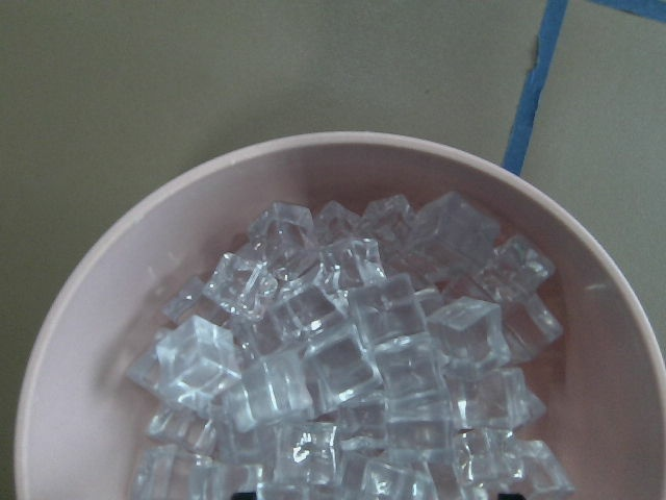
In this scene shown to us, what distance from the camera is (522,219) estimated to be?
0.514 ft

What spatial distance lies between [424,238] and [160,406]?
13.1cm

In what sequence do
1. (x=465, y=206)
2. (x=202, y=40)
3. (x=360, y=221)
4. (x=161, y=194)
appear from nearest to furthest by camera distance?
(x=161, y=194)
(x=465, y=206)
(x=360, y=221)
(x=202, y=40)

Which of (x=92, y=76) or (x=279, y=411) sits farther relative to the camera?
(x=92, y=76)

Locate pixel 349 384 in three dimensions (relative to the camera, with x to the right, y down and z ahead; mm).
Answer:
(6, 52, 182)

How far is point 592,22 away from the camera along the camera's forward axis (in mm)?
237

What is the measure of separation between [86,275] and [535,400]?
172 millimetres

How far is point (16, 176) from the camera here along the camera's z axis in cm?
23.7

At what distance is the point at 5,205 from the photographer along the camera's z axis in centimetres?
23.8

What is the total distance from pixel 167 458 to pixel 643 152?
10.37 inches

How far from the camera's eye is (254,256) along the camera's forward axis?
190 millimetres

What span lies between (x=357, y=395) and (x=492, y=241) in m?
0.076

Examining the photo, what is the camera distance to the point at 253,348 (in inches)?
7.24

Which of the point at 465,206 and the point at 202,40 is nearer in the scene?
the point at 465,206

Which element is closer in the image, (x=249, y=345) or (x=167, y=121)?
(x=249, y=345)

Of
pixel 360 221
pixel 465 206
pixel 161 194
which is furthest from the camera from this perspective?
pixel 360 221

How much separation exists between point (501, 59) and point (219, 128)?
143 mm

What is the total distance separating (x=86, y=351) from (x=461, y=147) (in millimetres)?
186

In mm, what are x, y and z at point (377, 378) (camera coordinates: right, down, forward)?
(16, 49, 181)

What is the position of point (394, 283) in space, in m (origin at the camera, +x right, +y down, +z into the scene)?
(0.023, 0.013, 0.181)

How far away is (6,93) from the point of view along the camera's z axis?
235mm

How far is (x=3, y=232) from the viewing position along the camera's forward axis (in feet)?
0.781

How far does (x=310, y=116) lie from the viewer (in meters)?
0.237
